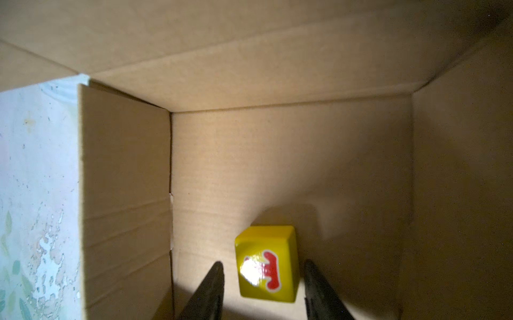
Q1. is the box located at (325, 117) within 0.2 m of the gripper fingertips, measured straight-line? (yes/no)
A1. Yes.

Q2. Does the cube located at (266, 246) sit farther than 0.03 m from the gripper's aim axis? (yes/no)
A2. No.

